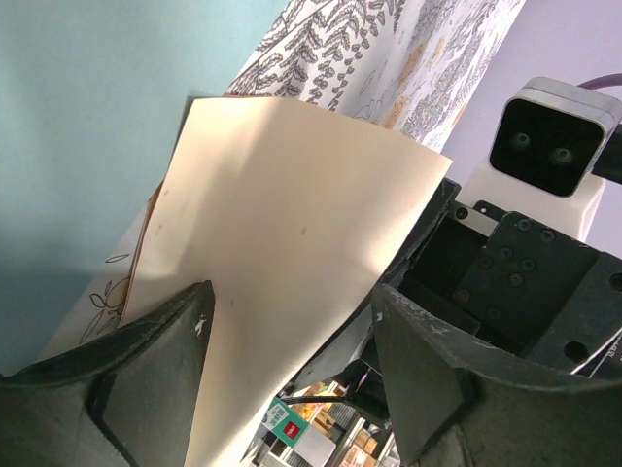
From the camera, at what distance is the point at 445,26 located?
0.23m

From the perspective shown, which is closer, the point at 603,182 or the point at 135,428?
the point at 135,428

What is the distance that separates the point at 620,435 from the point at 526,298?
0.16 m

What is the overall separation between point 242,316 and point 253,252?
0.070 ft

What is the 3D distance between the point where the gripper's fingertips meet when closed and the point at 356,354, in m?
0.07

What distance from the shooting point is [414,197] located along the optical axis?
129mm

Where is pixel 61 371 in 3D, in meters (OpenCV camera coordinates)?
(-0.042, 0.023, 0.068)

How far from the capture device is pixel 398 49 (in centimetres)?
18.7

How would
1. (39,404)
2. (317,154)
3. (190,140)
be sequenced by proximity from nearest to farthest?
(39,404) → (190,140) → (317,154)

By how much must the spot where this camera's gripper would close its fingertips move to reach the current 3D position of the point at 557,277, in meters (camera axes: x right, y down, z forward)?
(0.113, -0.001, 0.033)

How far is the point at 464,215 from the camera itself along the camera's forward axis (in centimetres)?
21.0

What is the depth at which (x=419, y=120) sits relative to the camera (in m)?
0.33

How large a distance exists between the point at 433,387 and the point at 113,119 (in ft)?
0.26

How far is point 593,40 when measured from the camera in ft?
1.56

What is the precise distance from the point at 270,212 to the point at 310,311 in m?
0.03

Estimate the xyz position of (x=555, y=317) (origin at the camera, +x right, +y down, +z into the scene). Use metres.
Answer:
(0.096, 0.033, 0.167)

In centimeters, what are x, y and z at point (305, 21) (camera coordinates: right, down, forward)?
(-0.2, -5.6, 11.0)

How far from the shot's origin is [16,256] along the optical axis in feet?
0.23

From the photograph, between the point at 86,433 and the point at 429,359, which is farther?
the point at 429,359

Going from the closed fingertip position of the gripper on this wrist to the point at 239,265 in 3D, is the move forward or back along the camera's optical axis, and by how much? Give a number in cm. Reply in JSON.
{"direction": "back", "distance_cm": 2.3}

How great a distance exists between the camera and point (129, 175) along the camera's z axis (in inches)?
3.32

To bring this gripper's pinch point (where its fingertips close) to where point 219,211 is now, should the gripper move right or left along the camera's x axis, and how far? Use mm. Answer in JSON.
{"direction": "left", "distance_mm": 17}

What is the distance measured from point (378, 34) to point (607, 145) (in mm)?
110

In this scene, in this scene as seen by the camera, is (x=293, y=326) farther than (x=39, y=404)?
Yes

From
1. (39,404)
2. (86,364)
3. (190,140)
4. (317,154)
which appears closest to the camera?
(39,404)

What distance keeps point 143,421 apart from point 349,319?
0.09 m

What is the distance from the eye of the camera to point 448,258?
0.21 metres
